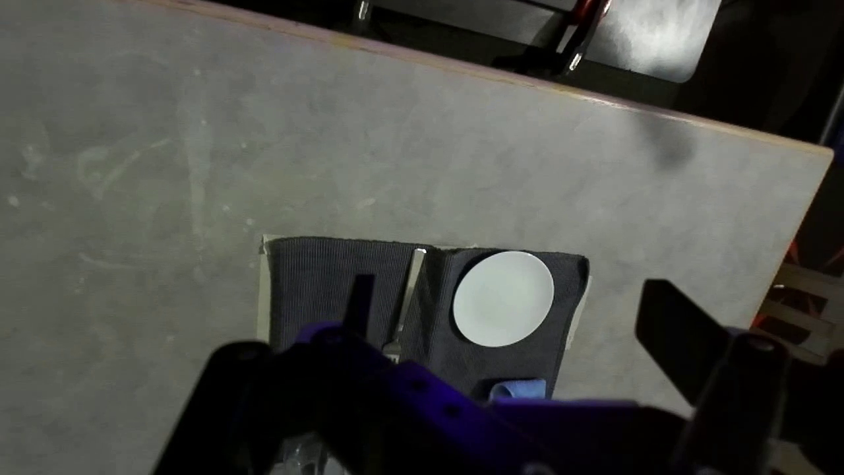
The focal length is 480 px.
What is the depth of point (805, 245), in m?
0.953
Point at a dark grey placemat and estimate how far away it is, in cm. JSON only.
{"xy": [318, 264], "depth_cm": 56.5}
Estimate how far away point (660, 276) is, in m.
0.704
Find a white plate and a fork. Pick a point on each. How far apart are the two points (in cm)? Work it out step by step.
White plate: pixel (505, 289), depth ~ 63.7 cm
Fork: pixel (420, 251), depth ~ 59.3 cm
Offset across the image ~ 12.3 cm
Depth offset = 63.7 - 59.3 = 4.4 cm
Straight-line distance = sqrt(offset across the image**2 + depth offset**2) = sqrt(12.3**2 + 4.4**2) = 13.1 cm
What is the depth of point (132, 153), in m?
0.480
